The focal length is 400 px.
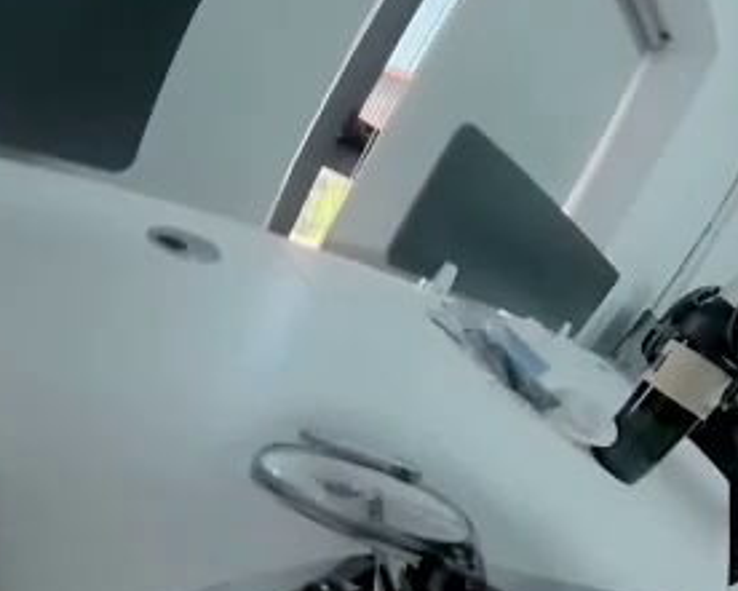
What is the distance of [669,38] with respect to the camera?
40.36 inches

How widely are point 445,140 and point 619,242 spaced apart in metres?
0.684

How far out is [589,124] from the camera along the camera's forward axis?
1.116 metres

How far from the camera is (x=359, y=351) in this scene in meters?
0.324

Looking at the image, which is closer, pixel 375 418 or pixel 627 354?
pixel 375 418

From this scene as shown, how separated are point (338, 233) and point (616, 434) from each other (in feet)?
2.131

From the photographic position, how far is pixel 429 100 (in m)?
0.806

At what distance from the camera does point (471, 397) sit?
0.360 metres

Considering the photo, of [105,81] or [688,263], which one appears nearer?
[105,81]

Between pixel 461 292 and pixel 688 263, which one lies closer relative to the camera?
pixel 461 292

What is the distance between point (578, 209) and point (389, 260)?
87.8cm

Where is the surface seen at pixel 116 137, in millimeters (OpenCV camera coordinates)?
(-242, -159, 357)

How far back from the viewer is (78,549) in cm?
9.3

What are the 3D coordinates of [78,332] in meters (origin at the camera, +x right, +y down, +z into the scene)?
(-0.146, 0.014, 0.181)

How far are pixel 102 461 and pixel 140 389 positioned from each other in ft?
0.155

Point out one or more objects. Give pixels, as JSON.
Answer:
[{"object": "glasses", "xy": [359, 490]}]

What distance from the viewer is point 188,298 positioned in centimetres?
26.5

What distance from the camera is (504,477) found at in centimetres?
25.6
